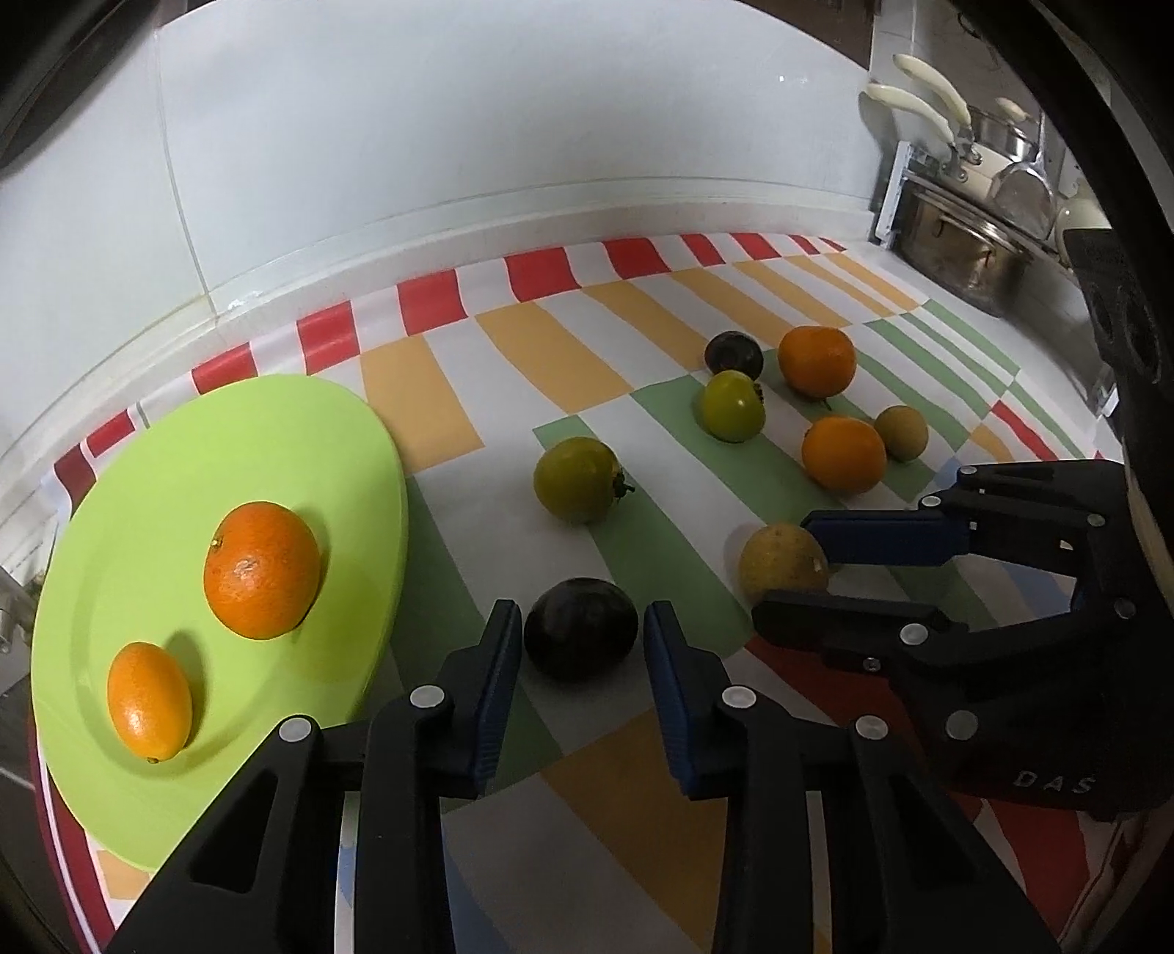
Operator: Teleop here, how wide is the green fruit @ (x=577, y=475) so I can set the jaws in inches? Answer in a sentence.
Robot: That'd be about 1.1 in.
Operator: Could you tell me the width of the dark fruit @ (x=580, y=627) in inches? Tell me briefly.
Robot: Looks like 1.1 in.
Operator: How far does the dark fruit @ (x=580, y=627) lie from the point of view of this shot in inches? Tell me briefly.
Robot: Estimated at 4.1 in.
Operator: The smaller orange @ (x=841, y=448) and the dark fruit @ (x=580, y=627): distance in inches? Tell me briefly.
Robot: Close to 4.6 in.
